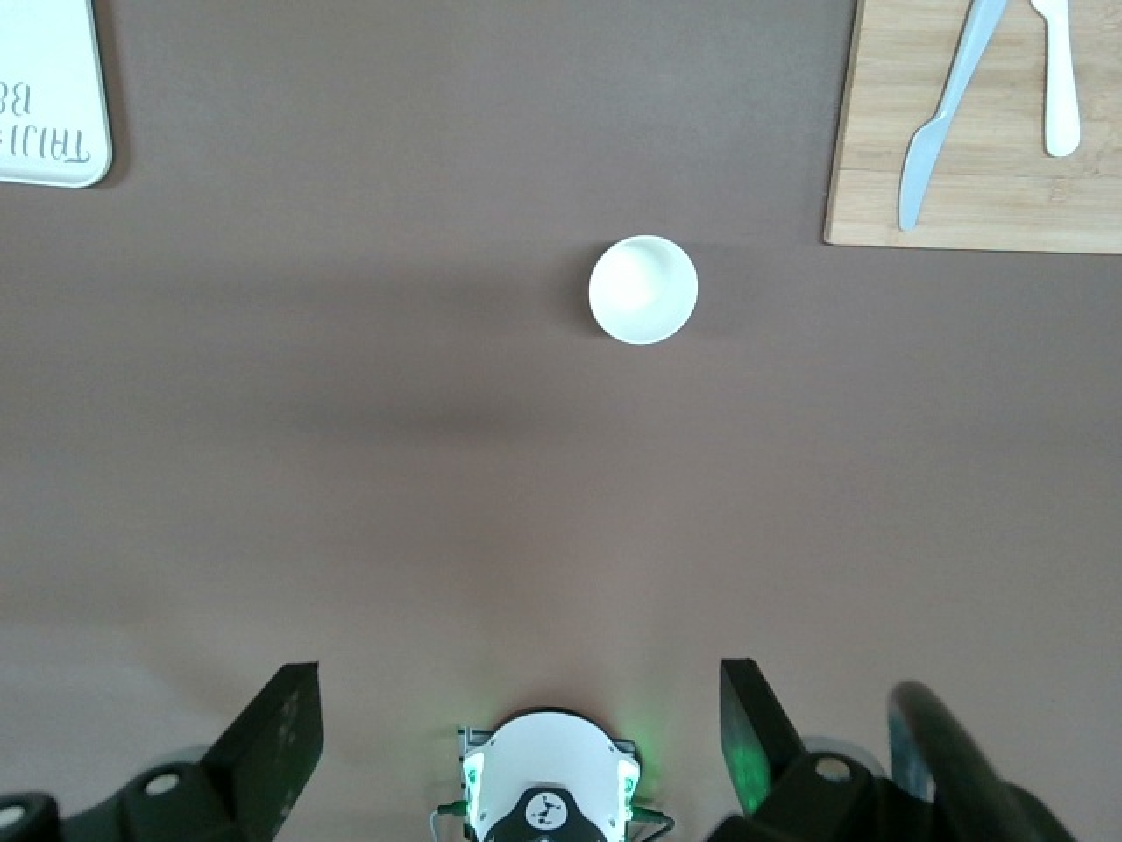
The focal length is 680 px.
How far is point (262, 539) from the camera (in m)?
0.647
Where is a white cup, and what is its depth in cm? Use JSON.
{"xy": [644, 279], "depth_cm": 54.4}
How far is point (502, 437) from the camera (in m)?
0.604
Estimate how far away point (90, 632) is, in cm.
69.1
